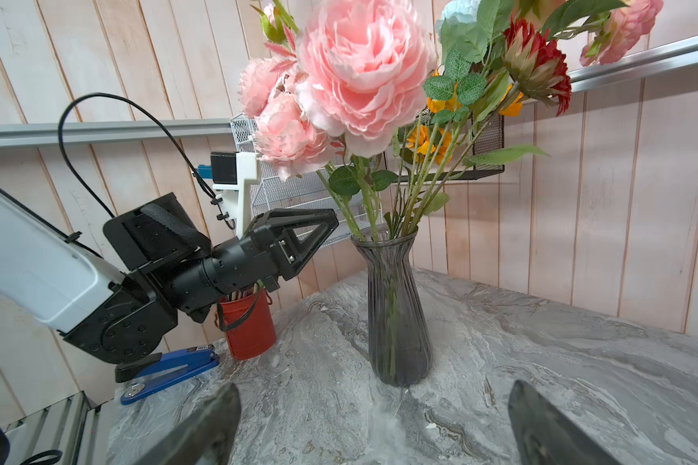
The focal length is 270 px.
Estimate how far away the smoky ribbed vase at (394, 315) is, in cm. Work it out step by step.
Actual size: about 20.6 cm
Edge pixels: (384, 240), (404, 385)
Apparent size = sqrt((404 - 384)^2 + (385 - 240)^2) = 146 px
Distance from the camera = focal length * actual size / apparent size = 270 * 20.6 / 146 = 38.1 cm
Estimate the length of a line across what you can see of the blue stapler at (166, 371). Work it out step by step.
Actual size: about 5.7 cm
Edge pixels: (161, 353), (171, 385)
Apparent size = sqrt((171 - 161)^2 + (385 - 353)^2) = 34 px
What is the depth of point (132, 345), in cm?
27.0
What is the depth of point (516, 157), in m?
0.301
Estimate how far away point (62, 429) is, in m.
0.436
